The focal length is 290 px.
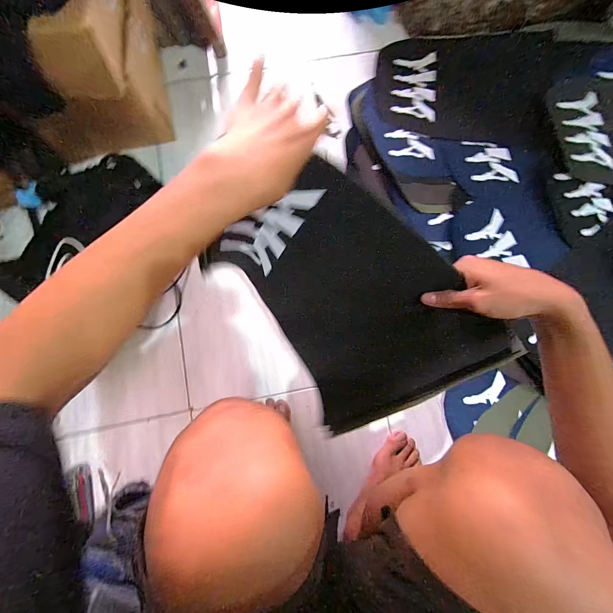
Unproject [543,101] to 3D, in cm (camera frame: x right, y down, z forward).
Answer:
(55.7, -48.0, 66.9)

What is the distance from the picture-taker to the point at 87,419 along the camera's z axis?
595 mm

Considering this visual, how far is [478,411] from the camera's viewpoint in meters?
0.594

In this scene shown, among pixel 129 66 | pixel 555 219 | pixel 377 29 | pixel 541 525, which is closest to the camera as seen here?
pixel 541 525

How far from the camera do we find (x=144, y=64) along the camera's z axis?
1.791 ft

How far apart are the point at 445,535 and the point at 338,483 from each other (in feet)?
1.397

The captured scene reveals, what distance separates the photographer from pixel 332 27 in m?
0.738

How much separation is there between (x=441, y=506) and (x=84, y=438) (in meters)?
0.677

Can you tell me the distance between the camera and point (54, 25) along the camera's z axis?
1.299 feet

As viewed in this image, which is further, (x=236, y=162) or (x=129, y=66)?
(x=129, y=66)

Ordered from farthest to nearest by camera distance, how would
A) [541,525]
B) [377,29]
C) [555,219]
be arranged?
[377,29], [555,219], [541,525]

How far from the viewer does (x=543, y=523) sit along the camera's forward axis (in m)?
0.174

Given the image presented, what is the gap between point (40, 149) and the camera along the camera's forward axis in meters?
0.603

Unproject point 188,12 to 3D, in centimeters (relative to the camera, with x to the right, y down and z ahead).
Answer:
(-26.4, -65.7, 63.7)

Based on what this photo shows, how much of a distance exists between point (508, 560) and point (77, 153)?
0.923 m

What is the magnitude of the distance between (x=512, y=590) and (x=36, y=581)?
0.289 meters

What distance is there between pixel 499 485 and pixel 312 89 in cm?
85.9

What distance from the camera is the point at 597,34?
0.682m

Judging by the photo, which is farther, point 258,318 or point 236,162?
point 258,318

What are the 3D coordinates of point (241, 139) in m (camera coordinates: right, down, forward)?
(-0.050, -0.127, 0.218)

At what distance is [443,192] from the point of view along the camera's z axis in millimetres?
669

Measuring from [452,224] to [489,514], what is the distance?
610mm

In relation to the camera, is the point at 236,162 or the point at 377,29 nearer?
the point at 236,162
